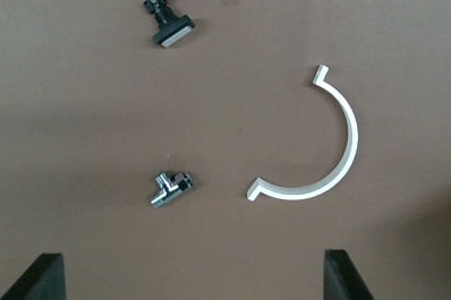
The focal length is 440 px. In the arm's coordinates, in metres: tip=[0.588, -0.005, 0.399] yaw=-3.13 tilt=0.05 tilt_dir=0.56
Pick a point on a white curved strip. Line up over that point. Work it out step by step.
White curved strip: at (260, 187)
Where the gripper would land: (230, 107)
Offset right in the picture ≈ 0.037 m
Offset up in the picture ≈ -0.098 m
Picture right, in the arm's axes = (cos(yaw), sin(yaw)) = (cos(-3.13), sin(-3.13)) = (-1.000, -0.012)
Picture up, in the arm's axes = (-sin(yaw), cos(yaw)) = (0.012, -1.000)
Move = offset right × picture right + offset up × picture up = 0.037 × (-1.000, -0.012) + (-0.098) × (0.012, -1.000) = (-0.038, 0.098) m
New position = tip + move = (0.588, -0.005) + (-0.038, 0.098) = (0.550, 0.093) m
Length of the move = √((-0.038)² + 0.098²) = 0.105 m
Lined up already (within 0.02 m)? 0.105 ≥ 0.02, so no
